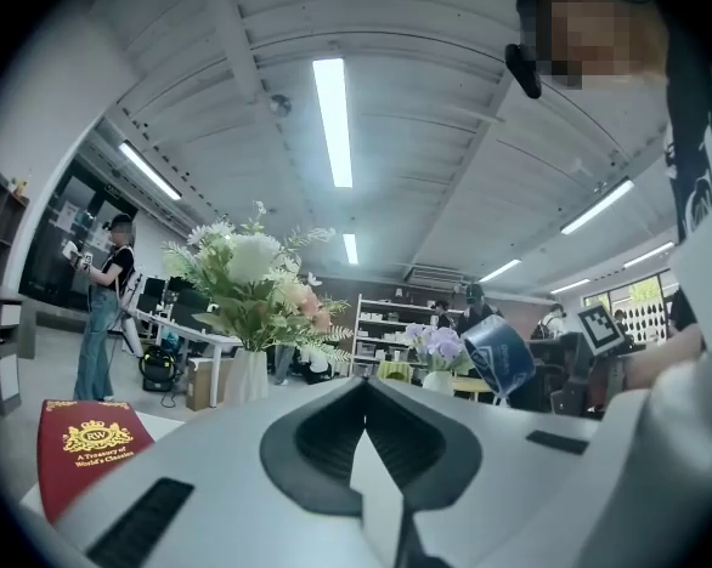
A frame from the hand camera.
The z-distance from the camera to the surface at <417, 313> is 423 centimetres.
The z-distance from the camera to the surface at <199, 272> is 21 centimetres.
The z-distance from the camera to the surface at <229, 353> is 226 centimetres.
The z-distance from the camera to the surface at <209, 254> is 22 centimetres.
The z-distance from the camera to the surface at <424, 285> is 462 centimetres.
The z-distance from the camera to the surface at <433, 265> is 419 centimetres.
